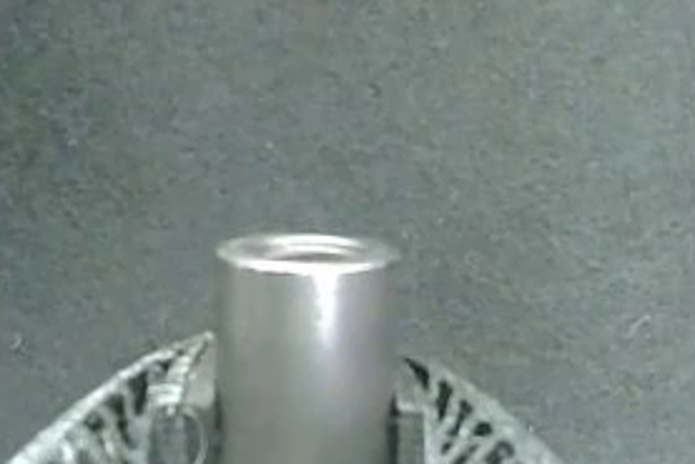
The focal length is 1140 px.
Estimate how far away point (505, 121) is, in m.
0.263
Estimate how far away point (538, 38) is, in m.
0.265
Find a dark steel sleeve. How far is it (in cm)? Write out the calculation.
Pixel: (307, 420)
Opposite edges: (222, 426), (392, 426)
Size in pixels = 392 − 222 = 170 px
Actual size ≈ 1.8 cm
Distance from the camera = focal length × actual size ÷ size in pixels = 1140 × 1.8 ÷ 170 = 12.1 cm
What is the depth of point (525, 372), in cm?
25.3
